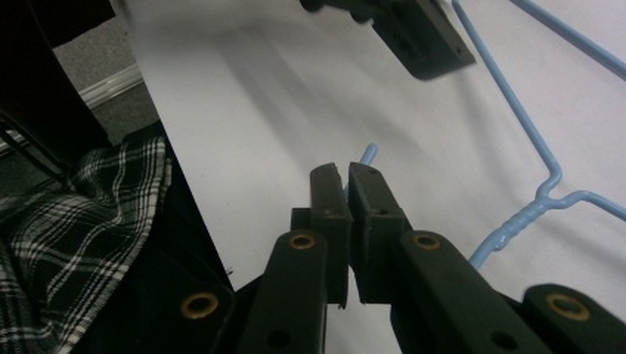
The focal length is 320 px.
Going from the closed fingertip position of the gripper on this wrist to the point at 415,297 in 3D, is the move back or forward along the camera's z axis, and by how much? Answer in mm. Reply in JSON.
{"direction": "back", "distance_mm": 50}

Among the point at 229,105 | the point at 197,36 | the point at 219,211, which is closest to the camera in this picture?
the point at 219,211

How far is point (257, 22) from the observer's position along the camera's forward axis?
0.745ft

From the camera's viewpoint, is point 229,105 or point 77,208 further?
point 77,208

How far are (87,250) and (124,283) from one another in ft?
0.118

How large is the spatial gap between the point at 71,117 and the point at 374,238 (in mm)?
403

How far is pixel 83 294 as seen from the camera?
180 mm

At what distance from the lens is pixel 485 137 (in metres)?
0.173

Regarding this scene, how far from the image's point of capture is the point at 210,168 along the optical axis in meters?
0.183

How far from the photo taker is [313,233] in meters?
0.074

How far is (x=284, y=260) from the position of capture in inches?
2.56

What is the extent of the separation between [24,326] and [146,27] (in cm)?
20.6

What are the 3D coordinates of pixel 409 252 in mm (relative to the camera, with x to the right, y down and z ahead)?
(20, 16, 67)

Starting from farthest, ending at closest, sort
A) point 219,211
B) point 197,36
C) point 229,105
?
point 197,36, point 229,105, point 219,211

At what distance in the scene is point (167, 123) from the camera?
0.655 ft

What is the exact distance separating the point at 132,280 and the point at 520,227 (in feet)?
0.725

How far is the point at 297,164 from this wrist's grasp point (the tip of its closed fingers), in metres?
0.069

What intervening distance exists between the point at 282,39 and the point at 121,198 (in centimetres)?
17.0

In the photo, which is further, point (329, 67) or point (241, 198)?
point (329, 67)

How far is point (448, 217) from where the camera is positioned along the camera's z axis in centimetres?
15.7

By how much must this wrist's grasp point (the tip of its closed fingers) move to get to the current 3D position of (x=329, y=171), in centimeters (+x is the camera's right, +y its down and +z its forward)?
(-0.3, -0.8, -1.0)

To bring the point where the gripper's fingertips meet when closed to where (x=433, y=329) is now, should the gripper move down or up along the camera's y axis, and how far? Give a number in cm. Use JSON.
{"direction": "down", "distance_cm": 1.9}

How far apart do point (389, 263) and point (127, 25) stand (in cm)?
26.4

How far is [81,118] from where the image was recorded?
36.5cm

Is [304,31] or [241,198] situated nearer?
[241,198]

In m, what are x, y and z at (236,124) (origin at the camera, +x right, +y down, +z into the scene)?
(-0.045, -0.031, 0.193)

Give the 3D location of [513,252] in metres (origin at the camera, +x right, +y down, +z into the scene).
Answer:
(0.093, 0.035, 0.147)
